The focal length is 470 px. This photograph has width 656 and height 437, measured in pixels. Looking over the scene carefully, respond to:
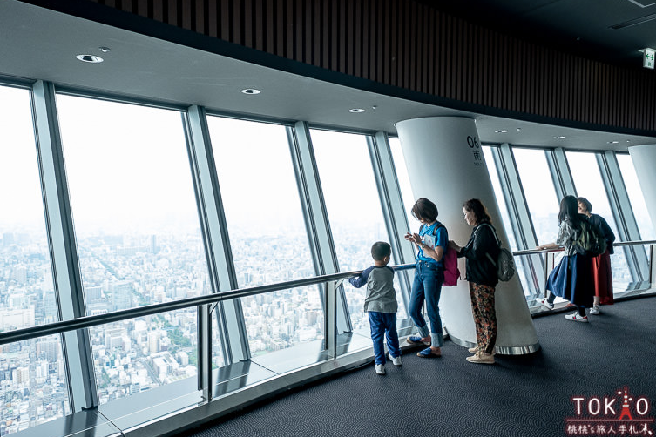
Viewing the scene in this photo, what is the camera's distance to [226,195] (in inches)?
221

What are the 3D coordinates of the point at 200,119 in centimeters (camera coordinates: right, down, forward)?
(-147, -114, 538)

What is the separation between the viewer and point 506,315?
5333 millimetres

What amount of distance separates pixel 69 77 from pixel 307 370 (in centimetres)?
341

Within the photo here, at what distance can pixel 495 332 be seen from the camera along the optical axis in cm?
471

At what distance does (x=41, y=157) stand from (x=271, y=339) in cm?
276

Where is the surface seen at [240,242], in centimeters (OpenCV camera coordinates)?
(-105, 29, 562)

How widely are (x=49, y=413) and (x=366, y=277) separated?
2.71 meters

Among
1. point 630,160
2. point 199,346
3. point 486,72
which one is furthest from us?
point 630,160

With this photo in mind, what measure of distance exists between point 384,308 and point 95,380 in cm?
259

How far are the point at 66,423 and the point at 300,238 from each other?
3528 millimetres

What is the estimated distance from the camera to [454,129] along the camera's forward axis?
236 inches

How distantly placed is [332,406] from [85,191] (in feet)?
10.2

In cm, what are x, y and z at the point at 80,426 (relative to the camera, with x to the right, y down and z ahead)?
(-169, 142, 320)

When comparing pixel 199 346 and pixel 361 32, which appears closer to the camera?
pixel 199 346

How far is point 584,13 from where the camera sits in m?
5.62

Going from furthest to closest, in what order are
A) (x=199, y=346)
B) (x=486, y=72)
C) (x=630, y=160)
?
(x=630, y=160) → (x=486, y=72) → (x=199, y=346)

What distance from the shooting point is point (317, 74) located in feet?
14.1

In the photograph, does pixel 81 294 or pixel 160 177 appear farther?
pixel 160 177

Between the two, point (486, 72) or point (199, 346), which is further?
point (486, 72)

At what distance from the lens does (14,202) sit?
13.5ft

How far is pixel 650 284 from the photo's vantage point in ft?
27.3

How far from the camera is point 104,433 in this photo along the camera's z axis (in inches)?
124
